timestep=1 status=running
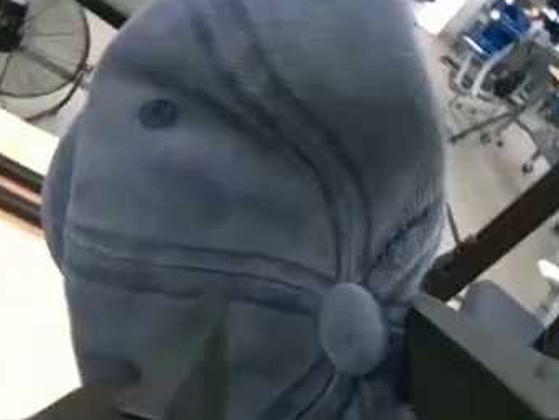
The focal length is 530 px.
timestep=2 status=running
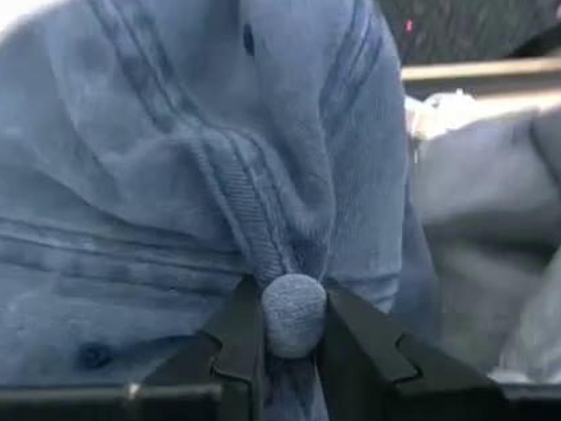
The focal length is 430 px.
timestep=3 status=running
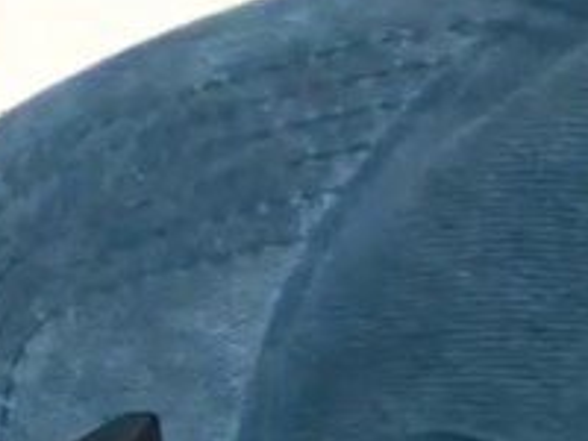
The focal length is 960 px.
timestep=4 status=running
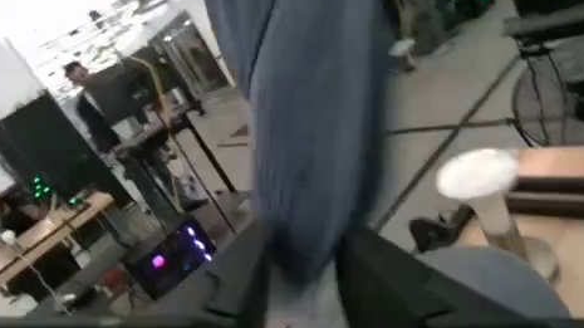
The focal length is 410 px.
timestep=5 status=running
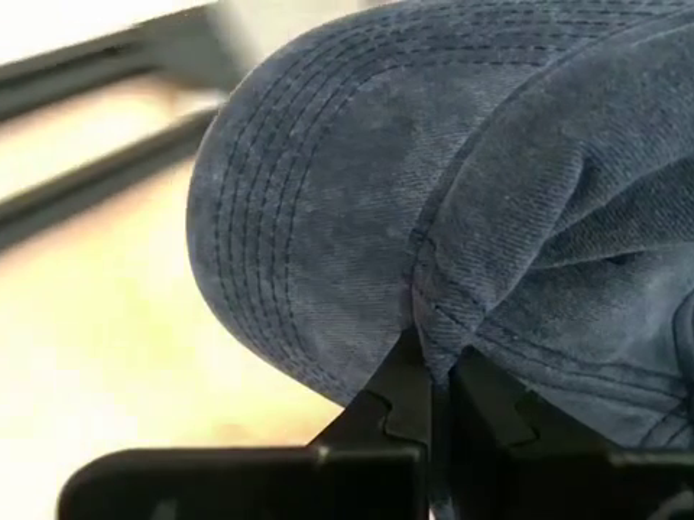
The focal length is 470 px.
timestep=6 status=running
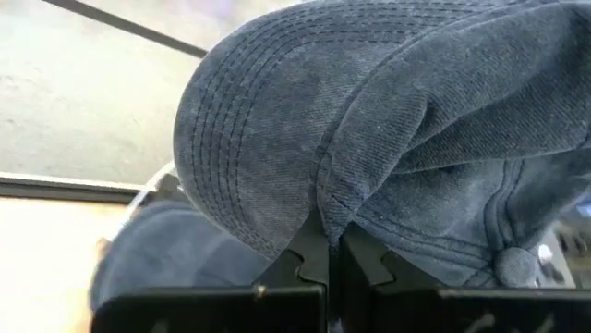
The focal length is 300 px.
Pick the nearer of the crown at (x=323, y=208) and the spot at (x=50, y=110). the crown at (x=323, y=208)
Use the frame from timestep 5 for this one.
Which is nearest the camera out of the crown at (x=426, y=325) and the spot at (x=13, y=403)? the crown at (x=426, y=325)
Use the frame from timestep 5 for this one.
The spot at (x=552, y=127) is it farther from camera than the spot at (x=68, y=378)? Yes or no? no
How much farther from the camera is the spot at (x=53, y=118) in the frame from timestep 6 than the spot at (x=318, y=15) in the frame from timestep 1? 1.040 m
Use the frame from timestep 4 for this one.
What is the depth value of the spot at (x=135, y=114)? about 2.773 m
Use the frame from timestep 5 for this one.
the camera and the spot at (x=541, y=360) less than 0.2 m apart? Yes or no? yes
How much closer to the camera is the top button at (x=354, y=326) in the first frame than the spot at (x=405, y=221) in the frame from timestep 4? 2.086 m
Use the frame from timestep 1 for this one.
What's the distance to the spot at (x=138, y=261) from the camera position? about 0.104 m
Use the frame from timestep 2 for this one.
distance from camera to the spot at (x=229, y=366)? about 0.062 m
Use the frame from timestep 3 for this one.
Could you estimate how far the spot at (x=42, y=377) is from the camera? about 0.127 m
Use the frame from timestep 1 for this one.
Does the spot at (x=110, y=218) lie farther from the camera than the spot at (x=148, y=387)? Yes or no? yes
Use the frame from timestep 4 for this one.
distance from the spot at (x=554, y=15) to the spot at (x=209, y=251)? about 2.126 m
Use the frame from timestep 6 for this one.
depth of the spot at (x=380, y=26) about 0.102 m
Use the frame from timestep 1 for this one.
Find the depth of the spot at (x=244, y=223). about 0.104 m
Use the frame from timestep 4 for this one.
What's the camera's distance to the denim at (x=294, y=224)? about 0.101 m
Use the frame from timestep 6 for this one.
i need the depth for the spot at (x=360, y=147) about 0.089 m
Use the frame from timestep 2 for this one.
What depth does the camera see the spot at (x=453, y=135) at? about 0.175 m
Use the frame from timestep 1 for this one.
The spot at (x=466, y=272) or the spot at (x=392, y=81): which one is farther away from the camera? the spot at (x=466, y=272)
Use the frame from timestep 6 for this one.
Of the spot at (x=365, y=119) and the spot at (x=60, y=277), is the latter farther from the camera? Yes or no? yes
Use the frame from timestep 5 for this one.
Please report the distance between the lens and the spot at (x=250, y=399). about 0.311 m
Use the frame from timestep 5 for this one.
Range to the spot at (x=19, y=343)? about 0.249 m
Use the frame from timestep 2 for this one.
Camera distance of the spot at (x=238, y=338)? about 0.071 m
